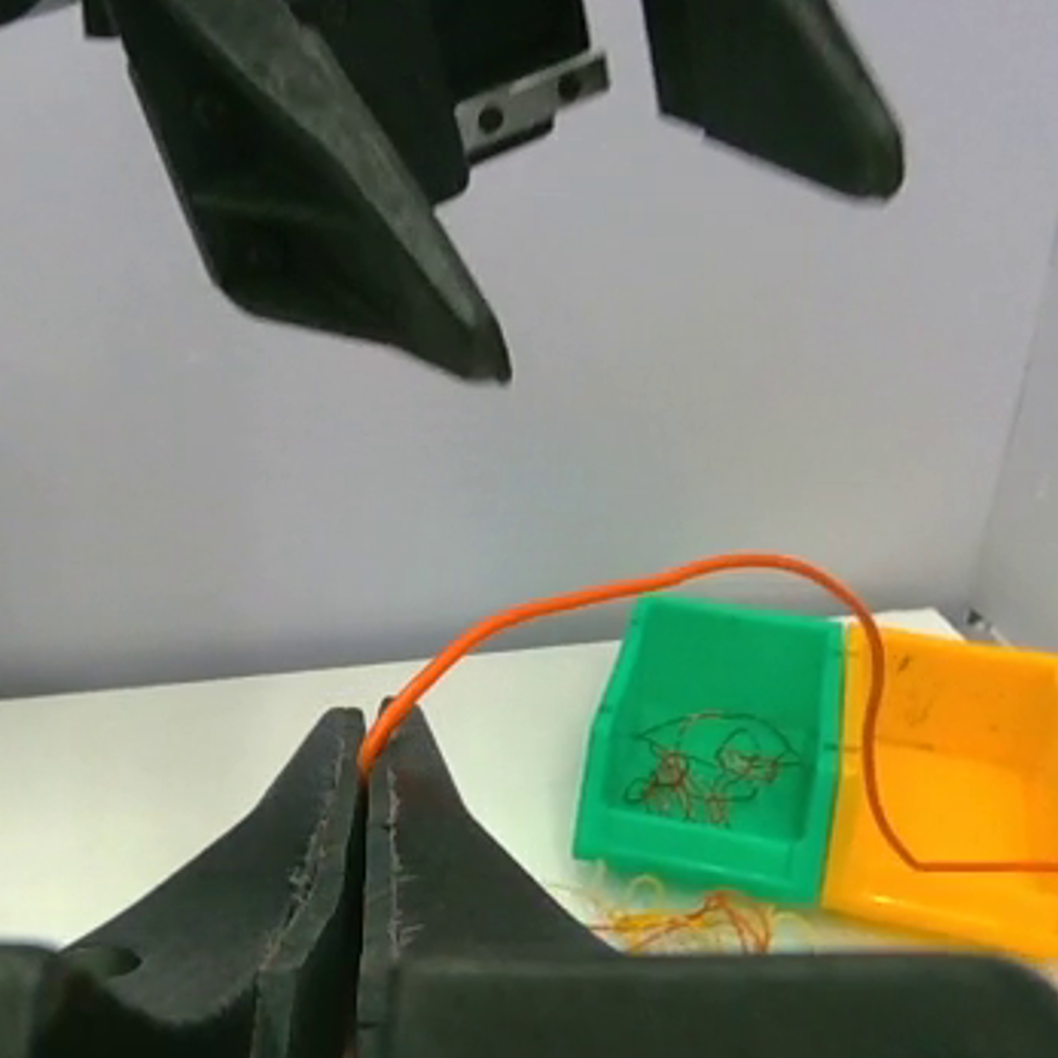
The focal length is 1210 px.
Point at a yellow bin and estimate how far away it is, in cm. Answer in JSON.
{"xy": [992, 779], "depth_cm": 68.4}
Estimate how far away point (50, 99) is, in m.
0.637
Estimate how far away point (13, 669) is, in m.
0.802
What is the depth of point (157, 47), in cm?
21.0
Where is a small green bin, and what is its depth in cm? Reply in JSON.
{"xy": [711, 742], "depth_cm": 70.6}
